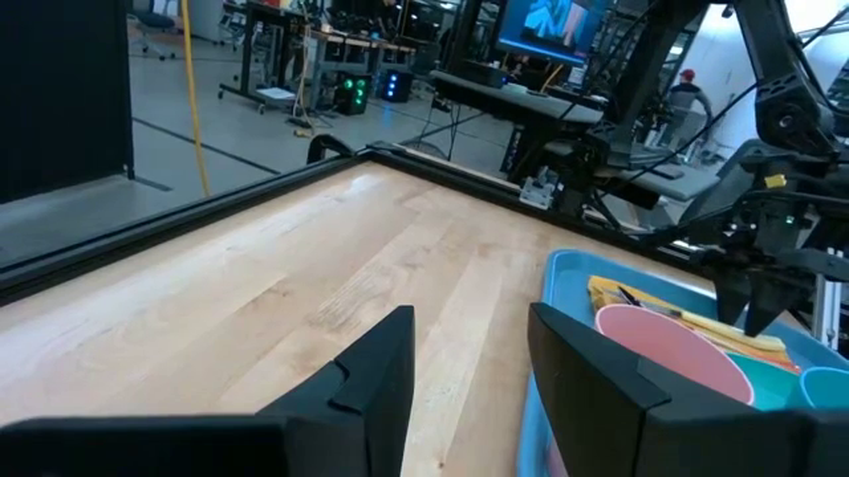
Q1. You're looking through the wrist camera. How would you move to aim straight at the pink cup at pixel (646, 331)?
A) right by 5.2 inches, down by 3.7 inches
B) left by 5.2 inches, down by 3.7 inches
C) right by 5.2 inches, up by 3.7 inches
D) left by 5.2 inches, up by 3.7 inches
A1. A

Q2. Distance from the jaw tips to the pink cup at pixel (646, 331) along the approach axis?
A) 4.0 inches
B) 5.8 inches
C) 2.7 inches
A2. B

